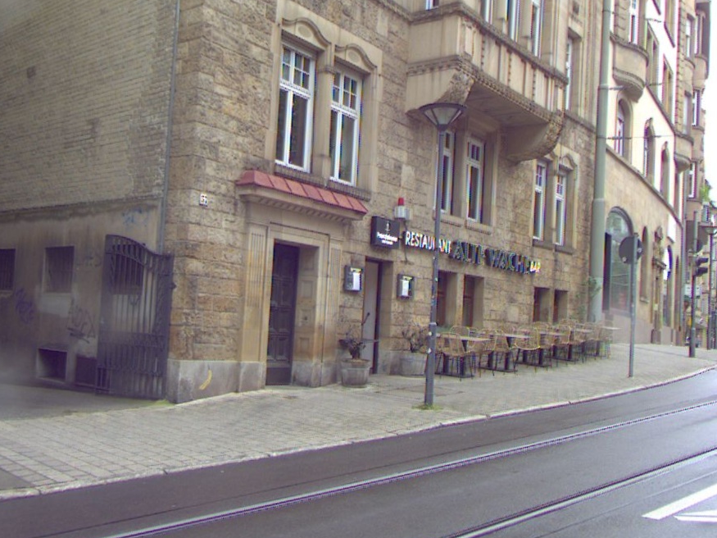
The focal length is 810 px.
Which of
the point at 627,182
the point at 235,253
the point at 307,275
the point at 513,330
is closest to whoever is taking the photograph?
the point at 235,253

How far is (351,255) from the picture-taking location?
14565 millimetres

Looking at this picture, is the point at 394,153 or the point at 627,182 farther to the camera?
the point at 627,182

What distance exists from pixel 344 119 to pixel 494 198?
18.1ft

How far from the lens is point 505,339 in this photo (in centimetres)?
2010

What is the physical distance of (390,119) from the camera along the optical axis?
616 inches

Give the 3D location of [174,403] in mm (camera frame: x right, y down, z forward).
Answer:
(-2484, 1734, 10594)

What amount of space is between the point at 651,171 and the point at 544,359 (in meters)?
16.9

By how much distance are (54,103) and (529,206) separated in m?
13.3

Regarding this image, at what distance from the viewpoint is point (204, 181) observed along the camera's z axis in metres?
11.4

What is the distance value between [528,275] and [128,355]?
40.6 ft

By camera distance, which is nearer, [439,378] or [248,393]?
[248,393]

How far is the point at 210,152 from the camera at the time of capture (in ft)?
37.7

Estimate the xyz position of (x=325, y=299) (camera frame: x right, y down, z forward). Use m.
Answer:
(-0.59, 0.50, 13.82)

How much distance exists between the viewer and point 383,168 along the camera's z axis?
609 inches

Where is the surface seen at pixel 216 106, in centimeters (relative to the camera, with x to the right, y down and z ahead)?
(-207, -227, 1161)

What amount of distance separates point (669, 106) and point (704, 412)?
28.6 metres

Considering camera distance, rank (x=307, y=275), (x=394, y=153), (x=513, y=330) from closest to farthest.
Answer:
(x=307, y=275) → (x=394, y=153) → (x=513, y=330)

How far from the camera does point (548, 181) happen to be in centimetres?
2237

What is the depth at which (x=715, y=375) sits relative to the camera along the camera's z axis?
18.1 m

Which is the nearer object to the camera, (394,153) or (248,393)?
(248,393)

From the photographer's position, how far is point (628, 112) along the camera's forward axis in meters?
29.2

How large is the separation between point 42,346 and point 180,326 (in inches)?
151
